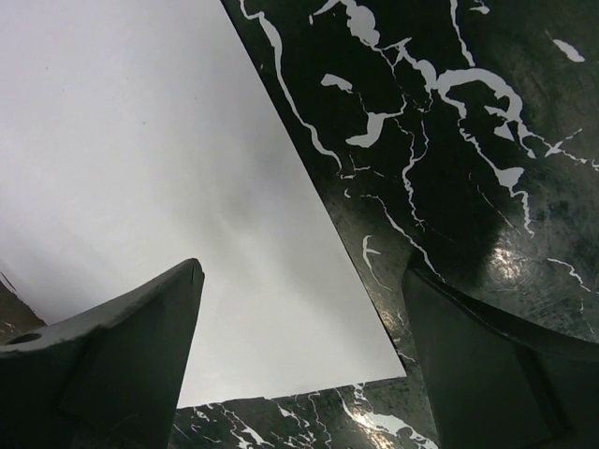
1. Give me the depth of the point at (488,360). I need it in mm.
81 millimeters
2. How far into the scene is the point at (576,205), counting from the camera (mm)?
122 millimeters
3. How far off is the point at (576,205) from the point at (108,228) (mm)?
207 millimeters
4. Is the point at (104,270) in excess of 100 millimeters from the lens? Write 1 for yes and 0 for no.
1
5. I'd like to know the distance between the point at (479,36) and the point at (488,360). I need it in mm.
93 millimeters
